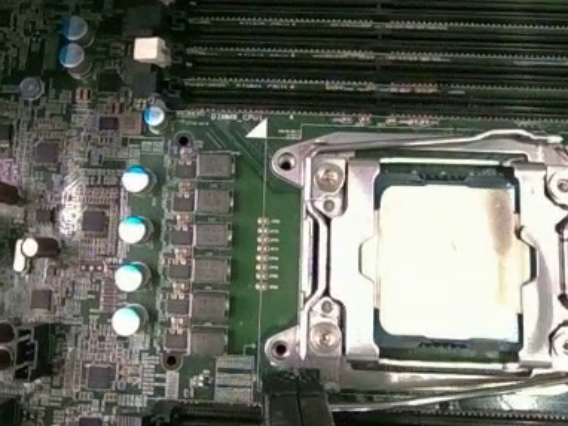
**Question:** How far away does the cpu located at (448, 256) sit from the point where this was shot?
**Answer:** 17.2 cm

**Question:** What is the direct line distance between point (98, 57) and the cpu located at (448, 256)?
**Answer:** 12.3 cm

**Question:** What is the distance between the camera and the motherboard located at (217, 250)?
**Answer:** 17.8 cm

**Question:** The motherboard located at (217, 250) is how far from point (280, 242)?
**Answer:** 1.9 cm

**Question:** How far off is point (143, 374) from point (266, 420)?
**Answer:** 5.7 cm

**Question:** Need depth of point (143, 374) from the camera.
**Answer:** 17.6 cm

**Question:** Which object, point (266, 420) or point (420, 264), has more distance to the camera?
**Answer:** point (420, 264)

